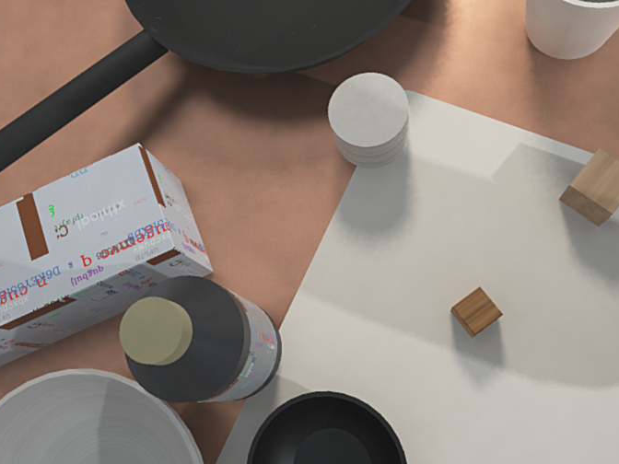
Operator: Which has the larger depth value, pixel (152, 245) or the bottle at (199, 342)? Reply in plain English.
Robot: That's pixel (152, 245).
Operator: How far apart, point to point, are the bottle at (199, 342) and pixel (133, 299) in centimetres? A rough figure will do. Reply in plain English.
Robot: I get 13 cm.
Operator: The block at (475, 312) vs pixel (99, 332), which is nearer the lens? Reply in plain English.
Robot: Looks like the block at (475, 312).
Operator: Can you tell how far the cylinder at (369, 120) is from the camera in centimetres? A rough figure will do. Reply in plain English.
Robot: Estimated at 39 cm.
Operator: Am I right that the box at (36, 271) is closer to the camera than pixel (17, 114), or not?
Robot: yes
Operator: How much farther away does pixel (47, 0) sit than pixel (40, 245) in centimetres? A rough figure will do. Reply in plain English.
Robot: The gap is 13 cm.
